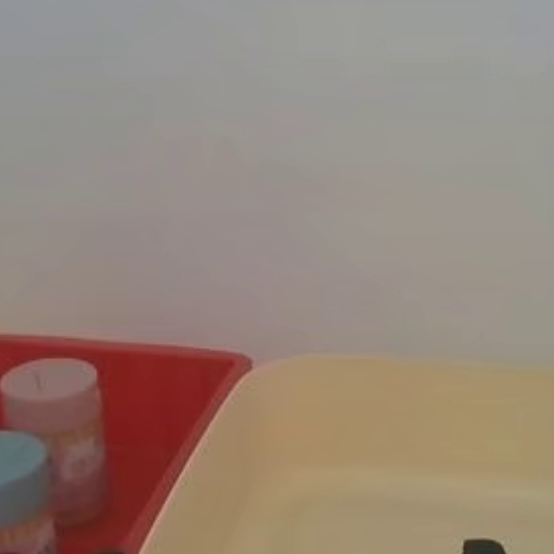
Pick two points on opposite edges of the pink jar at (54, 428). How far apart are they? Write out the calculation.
Physical size: about 8.6 cm
Edge pixels: (47, 358), (65, 525)
Size in pixels = sqrt((65 - 47)^2 + (525 - 358)^2) = 168 px
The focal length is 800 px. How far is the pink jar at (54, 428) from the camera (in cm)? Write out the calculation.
Distance = focal length * physical size / size in pixels = 800 * 8.6 / 168 = 41.0 cm
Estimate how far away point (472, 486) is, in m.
0.441
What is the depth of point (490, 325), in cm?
49.0
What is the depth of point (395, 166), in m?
0.458
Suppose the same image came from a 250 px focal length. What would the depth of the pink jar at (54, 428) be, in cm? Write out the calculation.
Distance = focal length * physical size / size in pixels = 250 * 8.6 / 168 = 12.8 cm
